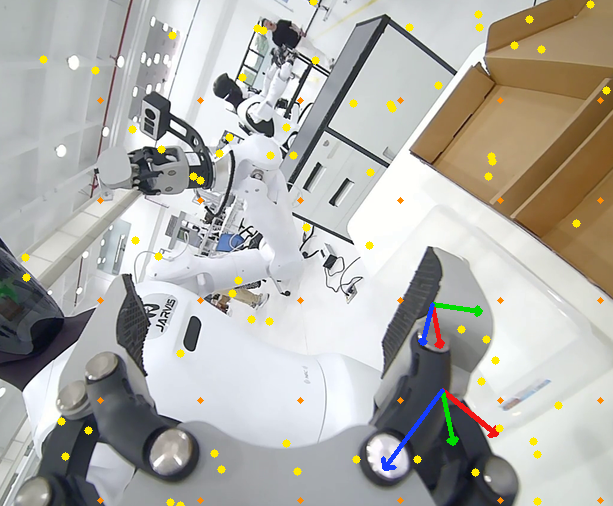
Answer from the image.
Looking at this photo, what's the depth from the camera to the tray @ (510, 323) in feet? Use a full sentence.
From the viewpoint of this photo, the tray @ (510, 323) is 1.4 feet away.
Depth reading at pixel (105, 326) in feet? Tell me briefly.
Looking through the camera, pixel (105, 326) is about 0.3 feet away.
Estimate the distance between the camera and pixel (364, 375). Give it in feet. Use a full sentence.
Seen from the camera, pixel (364, 375) lies at a depth of 1.9 feet.
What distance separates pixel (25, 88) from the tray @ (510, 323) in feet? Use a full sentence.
The tray @ (510, 323) lies at a distance from pixel (25, 88) of about 15.4 feet.
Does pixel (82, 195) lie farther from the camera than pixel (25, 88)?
Yes
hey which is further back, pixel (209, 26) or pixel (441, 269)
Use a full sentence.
Of pixel (209, 26) and pixel (441, 269), the one sitting further away is pixel (209, 26).
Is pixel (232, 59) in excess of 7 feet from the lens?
Yes
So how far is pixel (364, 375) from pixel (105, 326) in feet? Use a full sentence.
Pixel (105, 326) lies at a distance from pixel (364, 375) of about 1.8 feet.
